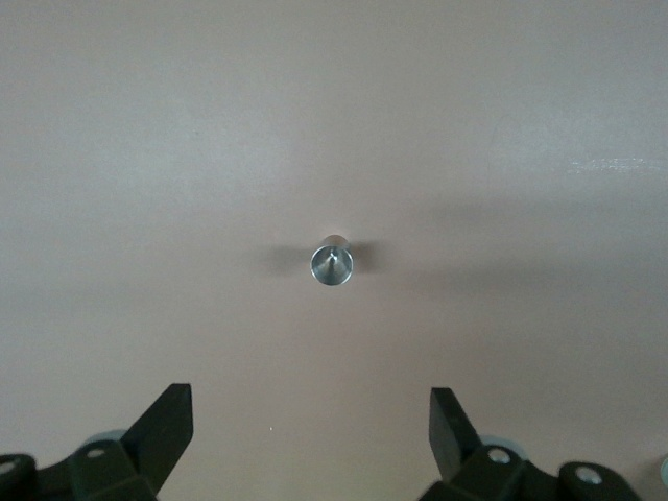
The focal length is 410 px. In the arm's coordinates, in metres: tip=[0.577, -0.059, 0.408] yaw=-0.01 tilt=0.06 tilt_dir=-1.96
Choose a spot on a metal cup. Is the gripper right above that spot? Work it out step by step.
Metal cup: at (333, 263)
Going straight down, the gripper lands at: (334, 268)
Gap right in the image ≈ -0.002 m
Gap up in the image ≈ 0.006 m
Image right, in the arm's axes = (cos(yaw), sin(yaw)) = (cos(-0.01), sin(-0.01)) = (1.000, -0.010)
Image up, in the arm's axes = (-sin(yaw), cos(yaw)) = (0.010, 1.000)
Move = gap right × image right + gap up × image up = -0.002 × (1.000, -0.010) + 0.006 × (0.010, 1.000) = (-0.002, 0.006) m
Target = tip + move = (0.577, -0.059) + (-0.002, 0.006) = (0.575, -0.053) m
Length of the move = √((-0.002)² + 0.006²) = 0.006 m
Lined up (within 0.02 m)? 0.006 < 0.02, so yes
